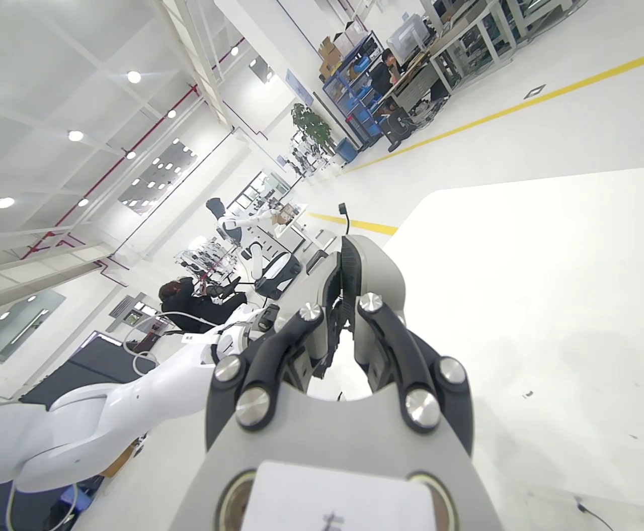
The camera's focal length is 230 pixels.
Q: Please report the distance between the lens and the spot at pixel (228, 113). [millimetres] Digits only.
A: 5831
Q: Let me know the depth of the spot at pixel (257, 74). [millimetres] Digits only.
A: 5743
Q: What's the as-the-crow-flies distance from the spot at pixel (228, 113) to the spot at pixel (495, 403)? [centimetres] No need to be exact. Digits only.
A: 738
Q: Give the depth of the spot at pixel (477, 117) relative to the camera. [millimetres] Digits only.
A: 2333
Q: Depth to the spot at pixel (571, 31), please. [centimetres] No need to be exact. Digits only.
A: 212
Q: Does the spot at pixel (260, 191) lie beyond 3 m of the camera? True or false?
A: True.
